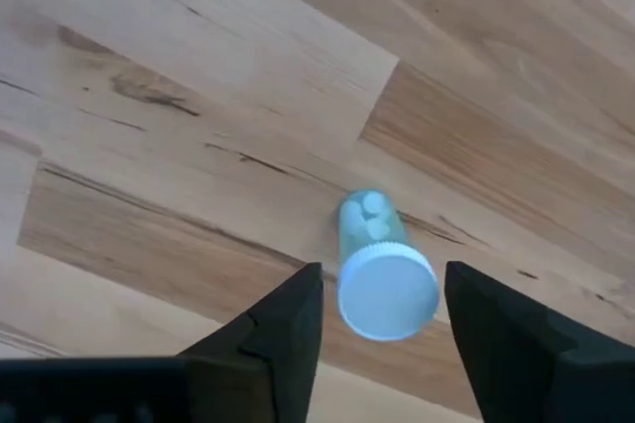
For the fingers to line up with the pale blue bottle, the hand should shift 4 mm left.
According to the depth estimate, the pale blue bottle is 94 mm from the camera.
